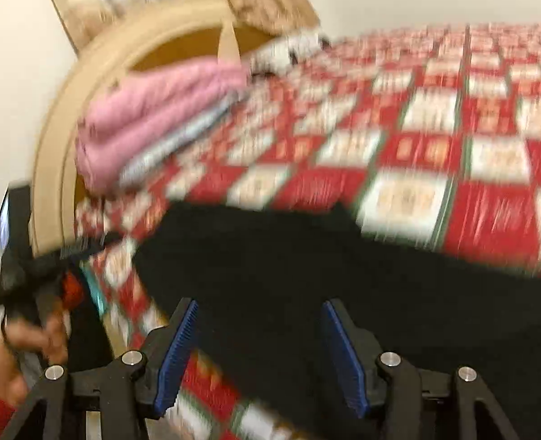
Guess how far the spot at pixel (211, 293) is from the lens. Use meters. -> The camera is 0.251 m from the spot at pixel (211, 293).
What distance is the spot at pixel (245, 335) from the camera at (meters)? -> It's about 0.202 m away.
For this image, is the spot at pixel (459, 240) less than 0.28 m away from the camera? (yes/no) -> Yes
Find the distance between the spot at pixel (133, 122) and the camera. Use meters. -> About 0.602 m from the camera.
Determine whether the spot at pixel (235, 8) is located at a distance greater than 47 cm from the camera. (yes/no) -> Yes
